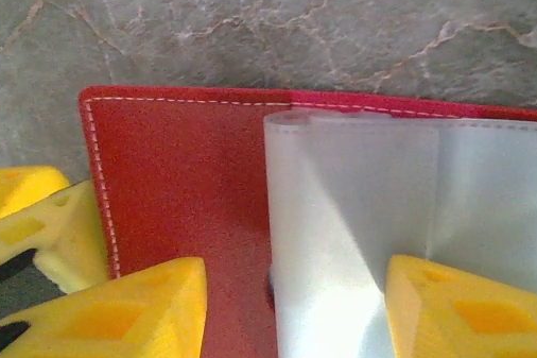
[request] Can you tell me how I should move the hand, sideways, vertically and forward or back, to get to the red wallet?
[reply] Left 0.031 m; up 0.017 m; forward 0.025 m.
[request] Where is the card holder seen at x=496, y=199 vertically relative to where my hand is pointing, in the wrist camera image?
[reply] Up 0.023 m.
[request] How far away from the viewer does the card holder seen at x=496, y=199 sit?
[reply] 0.080 m.
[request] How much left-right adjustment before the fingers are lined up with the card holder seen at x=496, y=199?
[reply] Right 0.039 m.
